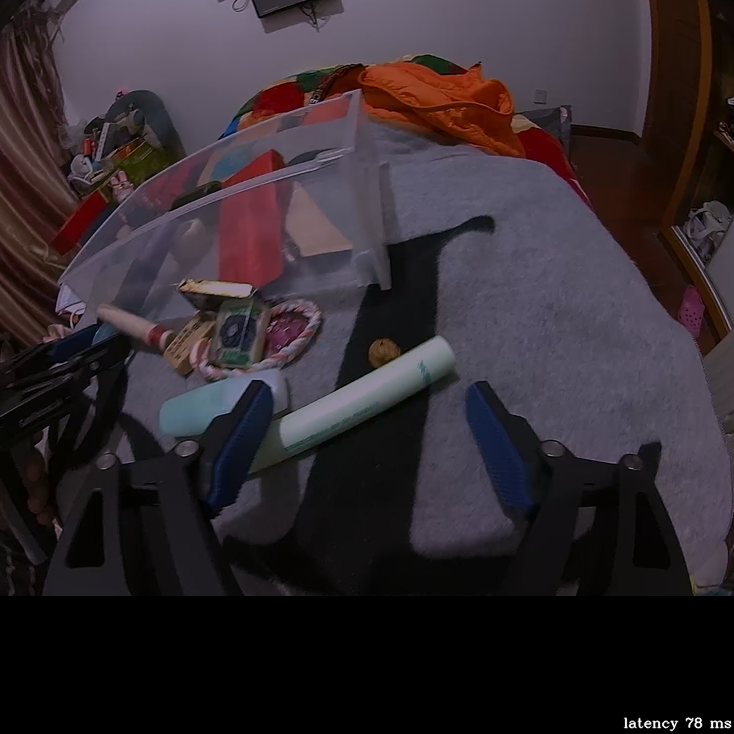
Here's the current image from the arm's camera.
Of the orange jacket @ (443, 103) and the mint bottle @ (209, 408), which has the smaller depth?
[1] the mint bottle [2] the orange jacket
[1] the mint bottle

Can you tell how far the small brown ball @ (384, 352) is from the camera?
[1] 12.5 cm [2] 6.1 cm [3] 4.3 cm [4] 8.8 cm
[1] 12.5 cm

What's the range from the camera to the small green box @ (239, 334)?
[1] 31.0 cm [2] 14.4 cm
[2] 14.4 cm

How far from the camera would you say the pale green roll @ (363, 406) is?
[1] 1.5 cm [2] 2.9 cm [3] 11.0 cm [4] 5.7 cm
[3] 11.0 cm

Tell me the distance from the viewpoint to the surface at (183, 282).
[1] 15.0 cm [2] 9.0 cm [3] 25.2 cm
[1] 15.0 cm

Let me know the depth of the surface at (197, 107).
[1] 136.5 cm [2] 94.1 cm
[1] 136.5 cm

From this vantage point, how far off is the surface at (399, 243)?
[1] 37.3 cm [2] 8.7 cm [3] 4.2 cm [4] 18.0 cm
[4] 18.0 cm

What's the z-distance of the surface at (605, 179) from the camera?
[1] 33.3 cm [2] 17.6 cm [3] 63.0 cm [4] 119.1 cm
[4] 119.1 cm

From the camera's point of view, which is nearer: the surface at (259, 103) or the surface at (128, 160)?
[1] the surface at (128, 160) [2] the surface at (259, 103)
[2] the surface at (259, 103)

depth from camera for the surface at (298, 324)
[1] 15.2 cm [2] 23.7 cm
[1] 15.2 cm

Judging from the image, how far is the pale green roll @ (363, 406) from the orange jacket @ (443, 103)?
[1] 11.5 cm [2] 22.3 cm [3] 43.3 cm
[3] 43.3 cm

